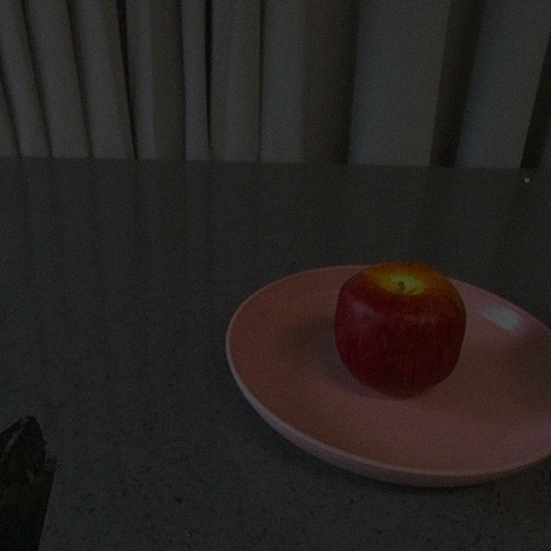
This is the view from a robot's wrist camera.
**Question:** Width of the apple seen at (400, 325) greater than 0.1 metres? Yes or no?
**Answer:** no

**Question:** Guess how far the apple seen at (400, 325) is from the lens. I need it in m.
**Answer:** 0.309 metres

